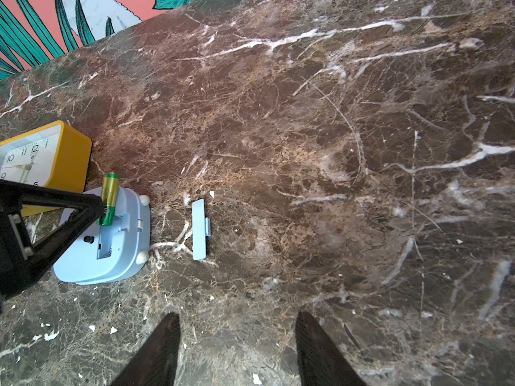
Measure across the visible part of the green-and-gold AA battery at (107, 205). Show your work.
Physical size ≈ 4.6 cm
Opposite edges: (106, 225), (111, 174)
Size in the image = √((111 − 106)² + (225 − 174)²) = 51 px
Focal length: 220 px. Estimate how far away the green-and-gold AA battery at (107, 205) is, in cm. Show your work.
Depth = focal length × physical size / size in the image = 220 × 4.6 / 51 = 19.8 cm
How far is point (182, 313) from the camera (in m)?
0.21
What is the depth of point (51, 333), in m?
0.24
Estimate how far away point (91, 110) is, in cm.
34.9
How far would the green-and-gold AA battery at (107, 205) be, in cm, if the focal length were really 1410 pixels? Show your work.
Depth = focal length × physical size / size in the image = 1410 × 4.6 / 51 = 127.2 cm
